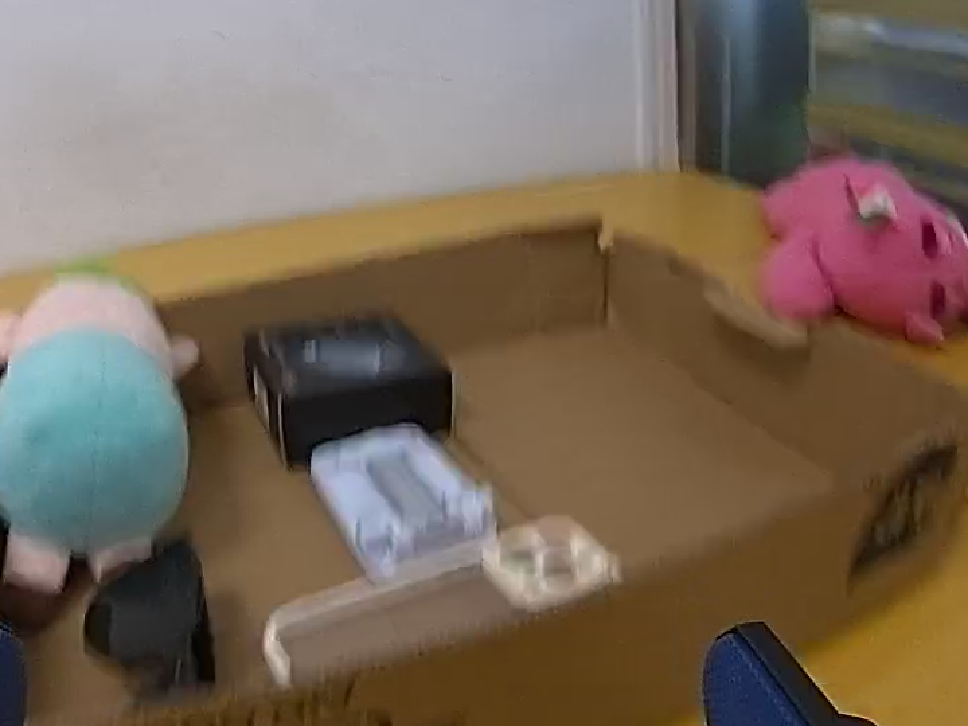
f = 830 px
> Which one is more distant from the lens: the cardboard box seen at (647,670) or the black case seen at (351,387)?
The black case
> Find the true width of the pale tray seen at (405,508). Use centimeters.
6.8 cm
> Estimate the camera's range to the teal plush seen at (89,455). Use centimeters.
32.8 cm
